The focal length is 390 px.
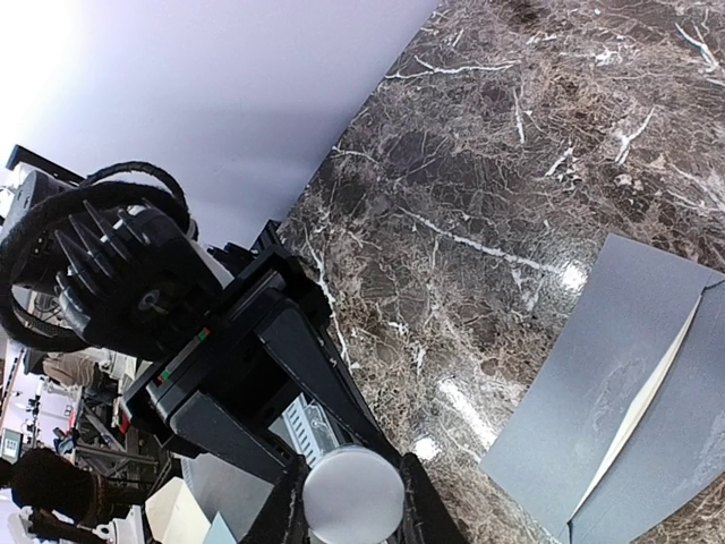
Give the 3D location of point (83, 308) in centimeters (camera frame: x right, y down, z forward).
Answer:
(-6.0, 0.8, 7.2)

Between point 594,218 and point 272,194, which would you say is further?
point 272,194

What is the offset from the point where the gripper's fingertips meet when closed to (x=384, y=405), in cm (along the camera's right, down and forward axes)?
(3.3, 8.4, 29.1)

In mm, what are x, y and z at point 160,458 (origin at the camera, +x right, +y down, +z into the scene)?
(-1685, 1629, 2865)

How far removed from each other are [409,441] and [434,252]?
0.197 meters

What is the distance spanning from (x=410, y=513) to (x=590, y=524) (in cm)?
23.5

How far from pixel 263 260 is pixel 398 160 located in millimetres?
395

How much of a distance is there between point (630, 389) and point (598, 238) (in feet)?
0.412

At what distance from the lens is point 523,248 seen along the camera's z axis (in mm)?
327

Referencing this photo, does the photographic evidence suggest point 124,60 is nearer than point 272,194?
Yes

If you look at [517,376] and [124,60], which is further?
[124,60]

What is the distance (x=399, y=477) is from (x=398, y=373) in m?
0.318

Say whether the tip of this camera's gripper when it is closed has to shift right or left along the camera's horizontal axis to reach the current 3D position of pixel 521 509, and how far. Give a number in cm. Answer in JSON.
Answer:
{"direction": "right", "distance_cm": 13.0}

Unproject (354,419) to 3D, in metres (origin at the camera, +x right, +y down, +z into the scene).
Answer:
(0.001, 0.052, 0.131)

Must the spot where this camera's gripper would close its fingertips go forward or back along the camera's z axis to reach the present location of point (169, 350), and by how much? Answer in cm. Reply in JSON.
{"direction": "forward", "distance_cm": 1.9}

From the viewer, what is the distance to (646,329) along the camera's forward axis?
218 mm

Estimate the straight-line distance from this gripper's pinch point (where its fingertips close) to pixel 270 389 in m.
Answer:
0.087

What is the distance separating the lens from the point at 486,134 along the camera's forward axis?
0.408 meters

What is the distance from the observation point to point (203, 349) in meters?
0.145

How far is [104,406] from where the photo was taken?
295.2cm

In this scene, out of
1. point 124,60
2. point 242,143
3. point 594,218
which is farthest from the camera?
point 242,143

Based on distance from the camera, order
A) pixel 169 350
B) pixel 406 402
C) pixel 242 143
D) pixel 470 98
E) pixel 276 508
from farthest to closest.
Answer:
pixel 242 143 → pixel 470 98 → pixel 406 402 → pixel 169 350 → pixel 276 508

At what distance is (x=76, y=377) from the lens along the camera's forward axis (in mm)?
2605

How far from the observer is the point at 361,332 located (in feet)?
1.473

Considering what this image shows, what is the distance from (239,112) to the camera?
2.023ft

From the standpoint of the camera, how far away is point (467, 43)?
0.491 meters

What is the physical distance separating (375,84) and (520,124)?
383 mm
